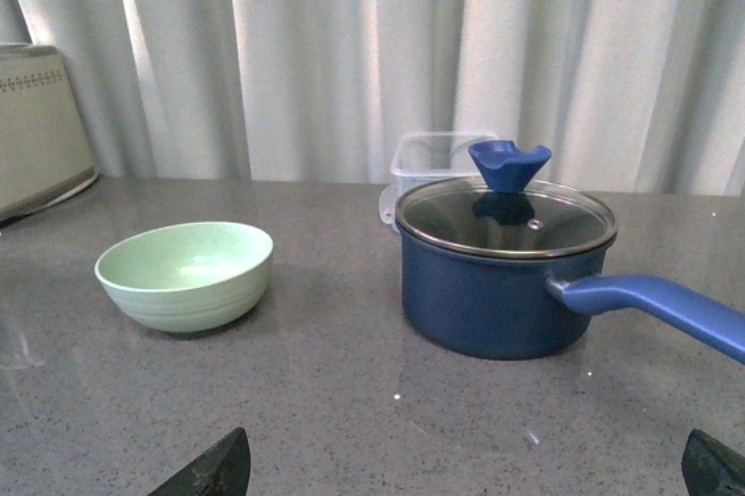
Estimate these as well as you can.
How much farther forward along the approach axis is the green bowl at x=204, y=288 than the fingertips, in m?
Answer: The green bowl at x=204, y=288 lies ahead of the gripper tips, along the gripper axis, by 0.258 meters.
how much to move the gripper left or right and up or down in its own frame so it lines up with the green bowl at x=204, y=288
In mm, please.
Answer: The sideways and vertical offset from the gripper's axis to the green bowl at x=204, y=288 is 155 millimeters left and 94 millimeters down.
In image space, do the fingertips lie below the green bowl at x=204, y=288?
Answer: Yes.
